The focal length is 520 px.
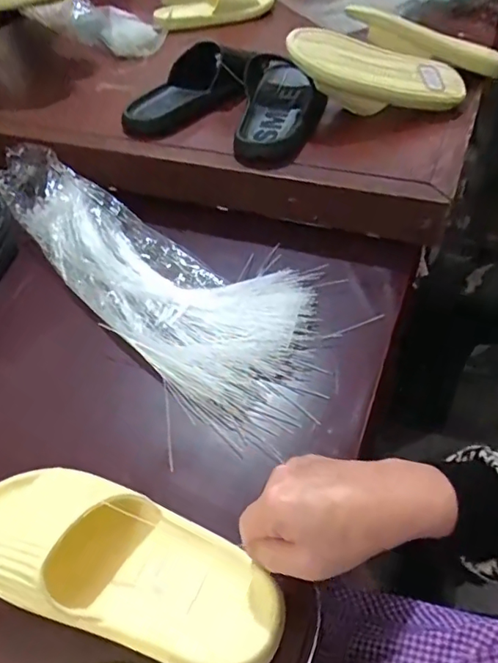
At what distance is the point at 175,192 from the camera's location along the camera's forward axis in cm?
73.3

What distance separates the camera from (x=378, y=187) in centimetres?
60.5

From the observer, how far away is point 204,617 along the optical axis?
1.181 feet

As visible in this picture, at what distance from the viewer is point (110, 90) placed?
0.85 meters

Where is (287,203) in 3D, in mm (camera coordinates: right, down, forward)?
(50, -168, 681)

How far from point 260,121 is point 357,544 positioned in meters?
0.56

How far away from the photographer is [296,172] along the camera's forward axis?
0.63 metres

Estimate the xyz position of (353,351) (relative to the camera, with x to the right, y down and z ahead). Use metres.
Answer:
(0.108, 0.020, 0.543)

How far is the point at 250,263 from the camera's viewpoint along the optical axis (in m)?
0.66

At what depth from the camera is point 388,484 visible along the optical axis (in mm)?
337

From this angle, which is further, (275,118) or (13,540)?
(275,118)

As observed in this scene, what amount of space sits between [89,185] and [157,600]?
542 mm

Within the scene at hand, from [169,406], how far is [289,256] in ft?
0.81

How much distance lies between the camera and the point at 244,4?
1.06 m

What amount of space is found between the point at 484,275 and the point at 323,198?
452mm

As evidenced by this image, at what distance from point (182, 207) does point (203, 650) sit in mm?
573

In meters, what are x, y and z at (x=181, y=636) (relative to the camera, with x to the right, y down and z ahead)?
(-0.046, 0.206, 0.352)

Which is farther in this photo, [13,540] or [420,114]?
[420,114]

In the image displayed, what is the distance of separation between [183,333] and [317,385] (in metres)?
0.15

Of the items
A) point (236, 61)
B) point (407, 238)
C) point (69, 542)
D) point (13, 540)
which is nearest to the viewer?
point (69, 542)

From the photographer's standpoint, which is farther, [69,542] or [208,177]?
[208,177]

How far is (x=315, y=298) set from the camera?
1.914 feet

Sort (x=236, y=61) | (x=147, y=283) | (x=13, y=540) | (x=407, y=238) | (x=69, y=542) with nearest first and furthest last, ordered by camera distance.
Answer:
(x=69, y=542)
(x=13, y=540)
(x=147, y=283)
(x=407, y=238)
(x=236, y=61)
